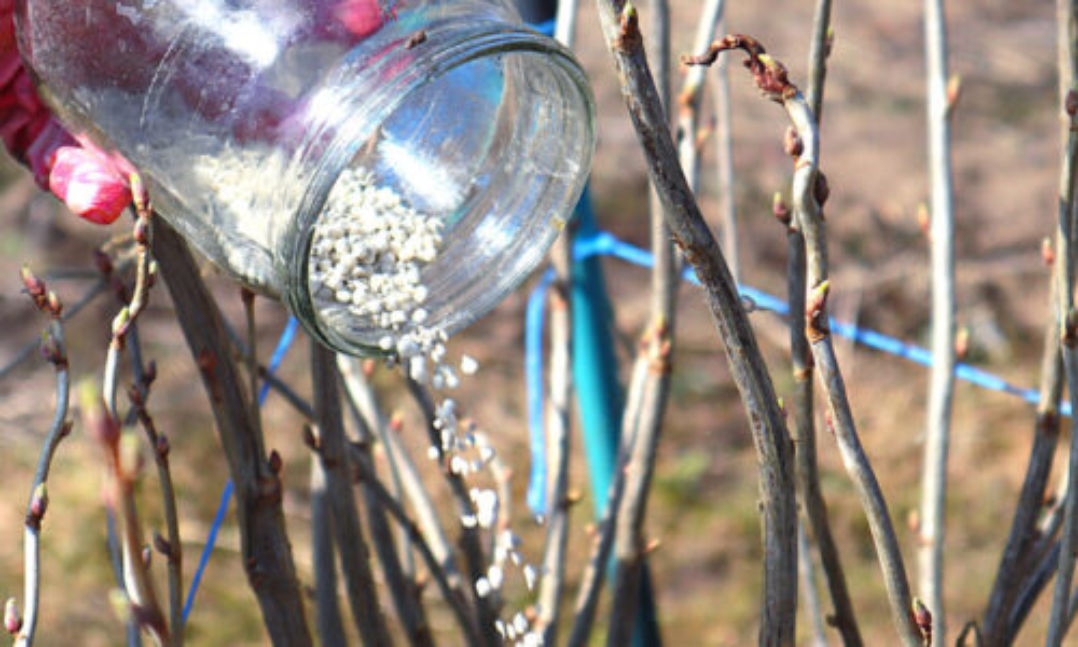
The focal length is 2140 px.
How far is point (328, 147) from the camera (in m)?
0.438
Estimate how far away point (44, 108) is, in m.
0.478
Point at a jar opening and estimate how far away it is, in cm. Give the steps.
Position in the image: (451, 199)
Edges: (324, 337), (574, 63)
Size in the image = sqrt((574 - 324)**2 + (337 - 63)**2) = 371 px
Real size ~ 8.6 cm
Distance from the camera = focal length * real size / size in the image = 2140 * 8.6 / 371 = 49.6 cm
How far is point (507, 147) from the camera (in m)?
0.506
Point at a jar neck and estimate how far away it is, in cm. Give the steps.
Position in the image: (367, 111)
Edges: (277, 270), (488, 7)
Size in the image = sqrt((488 - 277)**2 + (270 - 7)**2) = 337 px
Real size ~ 6.9 cm
Distance from the camera = focal length * real size / size in the image = 2140 * 6.9 / 337 = 43.8 cm
